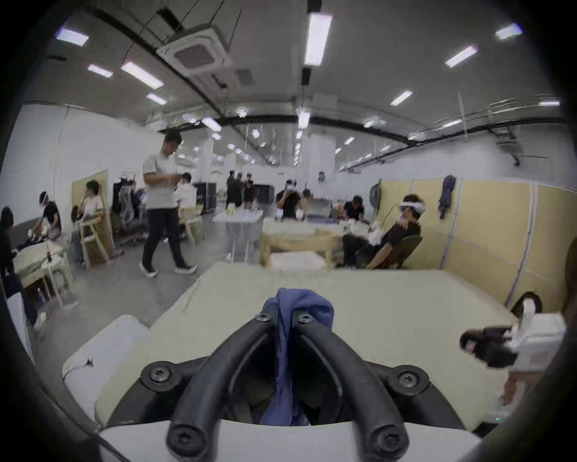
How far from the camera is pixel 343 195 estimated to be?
7.141 metres

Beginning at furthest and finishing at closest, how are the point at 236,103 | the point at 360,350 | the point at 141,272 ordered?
the point at 236,103
the point at 141,272
the point at 360,350

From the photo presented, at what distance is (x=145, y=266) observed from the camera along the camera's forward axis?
1567 mm

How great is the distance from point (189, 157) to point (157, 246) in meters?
6.370

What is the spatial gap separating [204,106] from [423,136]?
31.180ft

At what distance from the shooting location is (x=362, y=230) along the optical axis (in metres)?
2.392

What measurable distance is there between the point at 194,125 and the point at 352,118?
6.486 metres

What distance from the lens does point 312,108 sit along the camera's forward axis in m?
5.599

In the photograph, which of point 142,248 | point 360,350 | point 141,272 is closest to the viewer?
point 360,350

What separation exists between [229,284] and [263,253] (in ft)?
1.405

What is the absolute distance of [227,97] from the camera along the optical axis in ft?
18.340

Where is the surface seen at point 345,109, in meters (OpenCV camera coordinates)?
(2.492, -5.357, 5.991)

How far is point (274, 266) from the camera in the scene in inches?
47.78

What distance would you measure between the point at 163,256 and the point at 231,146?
6842 mm

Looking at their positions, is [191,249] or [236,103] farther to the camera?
[236,103]

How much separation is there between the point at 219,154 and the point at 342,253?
7.642m

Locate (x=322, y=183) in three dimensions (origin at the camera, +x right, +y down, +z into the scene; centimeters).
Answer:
(128.6, -187.3, 638.4)

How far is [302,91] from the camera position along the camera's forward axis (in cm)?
547.6

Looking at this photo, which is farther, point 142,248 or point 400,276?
point 142,248

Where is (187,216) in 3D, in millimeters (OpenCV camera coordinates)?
(-1817, -286, 2737)

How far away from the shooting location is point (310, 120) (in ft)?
17.170

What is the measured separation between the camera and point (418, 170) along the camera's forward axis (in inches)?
258.10

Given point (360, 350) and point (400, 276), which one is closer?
point (360, 350)
